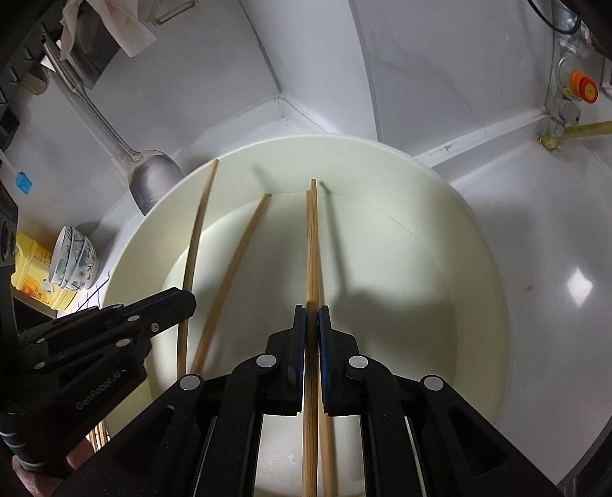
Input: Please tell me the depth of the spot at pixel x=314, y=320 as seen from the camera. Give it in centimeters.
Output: 11.9 centimeters.
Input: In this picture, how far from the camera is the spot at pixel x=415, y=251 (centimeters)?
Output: 15.5 centimeters.
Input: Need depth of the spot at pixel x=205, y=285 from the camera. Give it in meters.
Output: 0.198 meters.
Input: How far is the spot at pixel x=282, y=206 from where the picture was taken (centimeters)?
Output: 21.2 centimeters.
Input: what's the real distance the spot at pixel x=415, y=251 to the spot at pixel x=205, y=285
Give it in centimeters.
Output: 17.2 centimeters.
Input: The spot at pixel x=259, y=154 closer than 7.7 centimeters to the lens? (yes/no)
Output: No.
